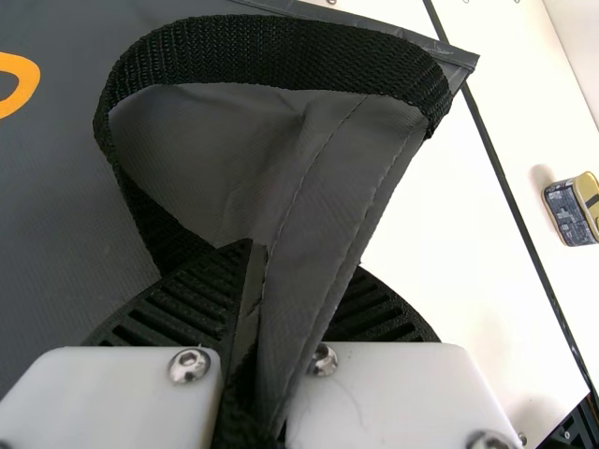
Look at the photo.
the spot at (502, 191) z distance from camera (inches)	18.7
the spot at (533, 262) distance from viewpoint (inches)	18.4
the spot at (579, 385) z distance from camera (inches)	17.2
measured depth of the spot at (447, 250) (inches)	16.3
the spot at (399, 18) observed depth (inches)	18.5
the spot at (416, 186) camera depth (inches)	16.4
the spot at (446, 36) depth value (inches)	19.8
